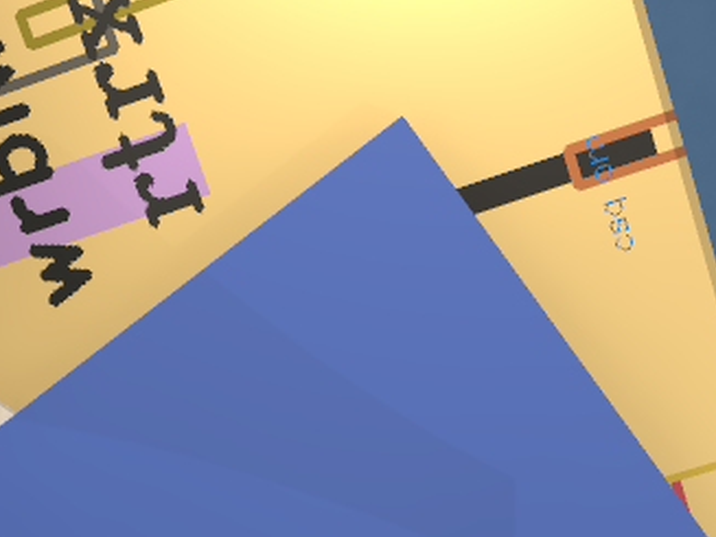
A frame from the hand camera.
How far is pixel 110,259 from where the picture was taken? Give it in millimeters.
approximately 160 millimeters

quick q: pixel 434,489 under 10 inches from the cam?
yes

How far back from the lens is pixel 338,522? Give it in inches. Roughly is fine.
approximately 6 inches

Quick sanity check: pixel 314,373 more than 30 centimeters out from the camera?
no

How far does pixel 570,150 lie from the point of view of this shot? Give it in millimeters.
approximately 150 millimeters

